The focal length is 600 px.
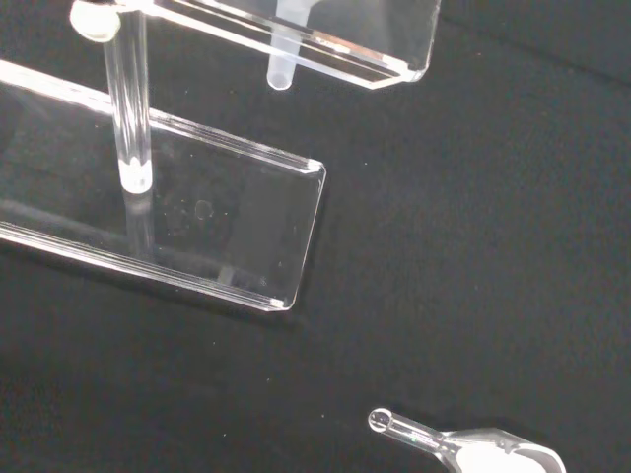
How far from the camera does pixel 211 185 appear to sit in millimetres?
341

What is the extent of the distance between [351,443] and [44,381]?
5.86 inches

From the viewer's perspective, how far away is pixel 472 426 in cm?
32.0

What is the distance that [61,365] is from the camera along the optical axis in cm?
28.6

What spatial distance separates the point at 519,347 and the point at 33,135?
294 mm

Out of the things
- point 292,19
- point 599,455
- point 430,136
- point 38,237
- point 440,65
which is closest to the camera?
point 292,19

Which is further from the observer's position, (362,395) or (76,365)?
(362,395)

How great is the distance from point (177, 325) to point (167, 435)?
5.3cm

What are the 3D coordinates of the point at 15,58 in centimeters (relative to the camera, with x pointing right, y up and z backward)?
(-17.3, 10.2, -34.6)

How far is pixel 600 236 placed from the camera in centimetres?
39.3

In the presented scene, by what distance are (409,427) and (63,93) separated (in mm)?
264

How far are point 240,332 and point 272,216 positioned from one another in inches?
2.76

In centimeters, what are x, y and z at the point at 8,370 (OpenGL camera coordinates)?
(-14.3, -6.1, -28.0)

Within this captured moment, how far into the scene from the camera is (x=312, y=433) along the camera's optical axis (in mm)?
300

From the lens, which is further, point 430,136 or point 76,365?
point 430,136

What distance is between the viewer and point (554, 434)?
33.0cm

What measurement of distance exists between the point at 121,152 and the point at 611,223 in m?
0.309

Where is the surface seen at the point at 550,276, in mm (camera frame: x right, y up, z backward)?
(142, -24, -371)

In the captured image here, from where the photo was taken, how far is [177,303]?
31.0 cm

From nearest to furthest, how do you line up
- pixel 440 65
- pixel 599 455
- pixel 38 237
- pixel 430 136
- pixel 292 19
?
pixel 292 19 → pixel 38 237 → pixel 599 455 → pixel 430 136 → pixel 440 65

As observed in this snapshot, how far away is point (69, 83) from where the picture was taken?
0.347 meters

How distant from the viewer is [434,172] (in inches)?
15.08

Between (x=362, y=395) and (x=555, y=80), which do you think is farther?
(x=555, y=80)
